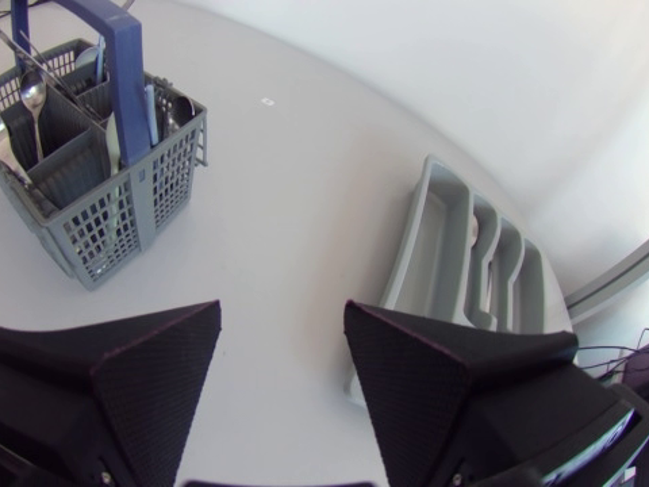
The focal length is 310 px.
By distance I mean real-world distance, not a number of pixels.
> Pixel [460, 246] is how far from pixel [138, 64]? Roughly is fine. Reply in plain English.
The Euclidean distance from pixel [138, 64] to pixel [460, 246] measures 39 centimeters.
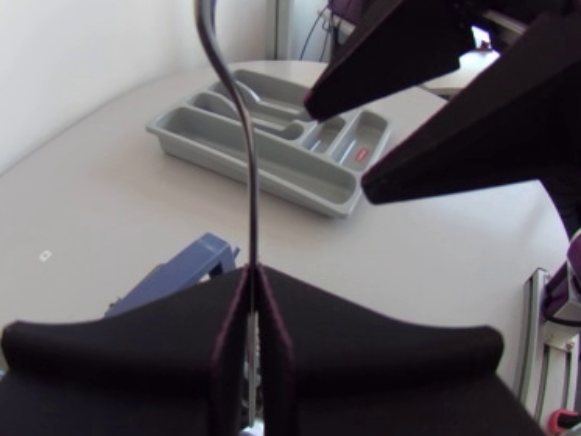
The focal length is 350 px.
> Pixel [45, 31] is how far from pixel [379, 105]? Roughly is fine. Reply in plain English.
The Euclidean distance from pixel [379, 105] to pixel [45, 31] measures 72 centimeters.
